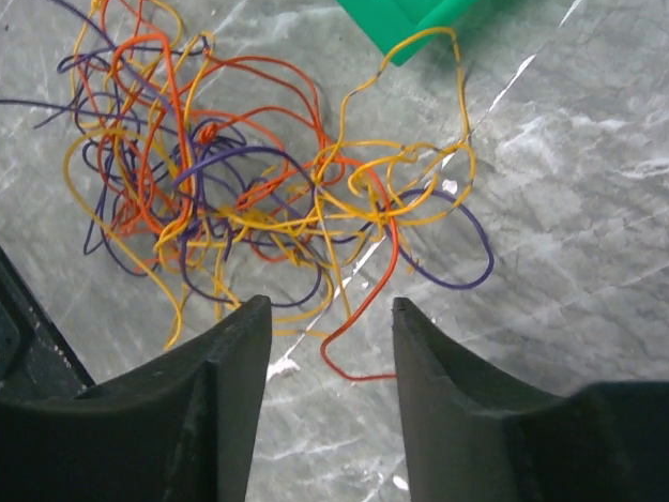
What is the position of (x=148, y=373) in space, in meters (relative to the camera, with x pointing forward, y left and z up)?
(0.087, 0.034, -0.023)

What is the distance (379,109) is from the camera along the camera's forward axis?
8.44 inches

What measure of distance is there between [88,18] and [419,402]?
1.063 feet

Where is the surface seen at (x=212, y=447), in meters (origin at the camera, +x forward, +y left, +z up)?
(0.080, 0.021, -0.034)

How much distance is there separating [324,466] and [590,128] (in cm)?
20.1

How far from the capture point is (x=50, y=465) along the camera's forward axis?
0.043 meters

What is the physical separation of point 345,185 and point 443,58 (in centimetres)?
7.2

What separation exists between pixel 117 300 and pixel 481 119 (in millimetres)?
248

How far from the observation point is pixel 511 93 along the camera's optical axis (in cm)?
18.8

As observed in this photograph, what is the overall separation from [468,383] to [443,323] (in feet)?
0.433

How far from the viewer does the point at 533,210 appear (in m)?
0.187

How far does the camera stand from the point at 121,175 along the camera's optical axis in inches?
11.41

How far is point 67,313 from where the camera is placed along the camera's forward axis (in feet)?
1.085

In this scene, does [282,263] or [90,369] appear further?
[90,369]

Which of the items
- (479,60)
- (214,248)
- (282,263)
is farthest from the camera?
(214,248)

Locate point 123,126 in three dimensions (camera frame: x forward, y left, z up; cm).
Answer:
(28.8, 13.0, 7.6)

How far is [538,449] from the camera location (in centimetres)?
3.8

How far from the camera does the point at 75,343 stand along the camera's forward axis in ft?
1.078

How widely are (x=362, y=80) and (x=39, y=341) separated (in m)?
0.302

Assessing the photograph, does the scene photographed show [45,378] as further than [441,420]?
Yes

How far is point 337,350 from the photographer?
23.3 centimetres

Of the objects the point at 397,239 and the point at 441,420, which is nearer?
the point at 441,420

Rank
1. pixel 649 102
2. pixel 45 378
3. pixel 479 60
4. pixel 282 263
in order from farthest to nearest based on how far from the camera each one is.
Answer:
pixel 45 378, pixel 282 263, pixel 479 60, pixel 649 102
